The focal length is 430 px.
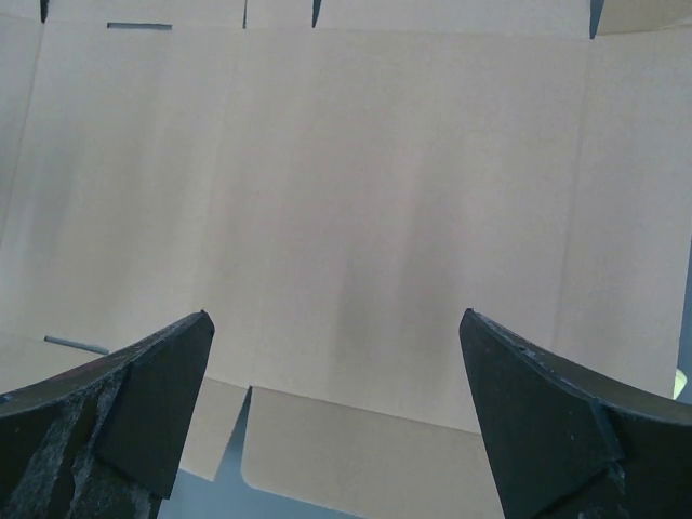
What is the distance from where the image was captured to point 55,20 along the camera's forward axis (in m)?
0.354

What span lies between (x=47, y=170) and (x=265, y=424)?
270 millimetres

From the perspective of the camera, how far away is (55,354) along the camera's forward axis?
0.323 metres

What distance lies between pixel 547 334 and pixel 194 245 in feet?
0.808

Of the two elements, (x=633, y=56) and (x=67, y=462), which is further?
(x=633, y=56)

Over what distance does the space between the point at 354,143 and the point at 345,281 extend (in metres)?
0.096

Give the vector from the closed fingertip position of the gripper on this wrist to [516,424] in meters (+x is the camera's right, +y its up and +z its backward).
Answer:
(0.046, -0.020, 0.045)

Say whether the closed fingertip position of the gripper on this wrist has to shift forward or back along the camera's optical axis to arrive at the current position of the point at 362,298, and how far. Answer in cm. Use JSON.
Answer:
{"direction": "forward", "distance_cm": 13.3}

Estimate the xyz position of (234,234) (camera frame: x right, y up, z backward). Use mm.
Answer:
(-80, 21, -304)

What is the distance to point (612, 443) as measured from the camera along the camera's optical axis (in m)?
0.068

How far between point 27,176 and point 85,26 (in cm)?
13.4

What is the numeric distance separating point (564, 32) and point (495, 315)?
18.9cm

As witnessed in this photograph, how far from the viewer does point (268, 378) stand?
28.7 cm

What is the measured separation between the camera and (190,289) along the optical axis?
306 mm

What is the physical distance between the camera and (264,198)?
0.992 feet

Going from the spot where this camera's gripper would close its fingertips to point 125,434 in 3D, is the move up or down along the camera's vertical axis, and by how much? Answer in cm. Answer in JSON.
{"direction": "down", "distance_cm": 1.7}

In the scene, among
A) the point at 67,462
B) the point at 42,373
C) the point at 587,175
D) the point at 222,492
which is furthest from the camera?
the point at 42,373

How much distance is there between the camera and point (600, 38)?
0.268 metres

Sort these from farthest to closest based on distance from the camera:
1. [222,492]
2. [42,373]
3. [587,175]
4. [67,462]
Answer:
[42,373], [222,492], [587,175], [67,462]

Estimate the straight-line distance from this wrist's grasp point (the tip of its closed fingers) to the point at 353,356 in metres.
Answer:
0.136

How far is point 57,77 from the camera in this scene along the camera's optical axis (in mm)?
348

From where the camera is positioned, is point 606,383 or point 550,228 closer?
point 606,383

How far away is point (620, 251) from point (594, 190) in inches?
1.58

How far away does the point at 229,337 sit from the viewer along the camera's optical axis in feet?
0.970

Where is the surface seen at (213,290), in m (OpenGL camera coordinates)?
(-0.094, -0.019, -0.302)

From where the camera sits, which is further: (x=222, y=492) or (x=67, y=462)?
(x=222, y=492)

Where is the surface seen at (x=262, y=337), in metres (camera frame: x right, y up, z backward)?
(-0.057, -0.051, -0.291)
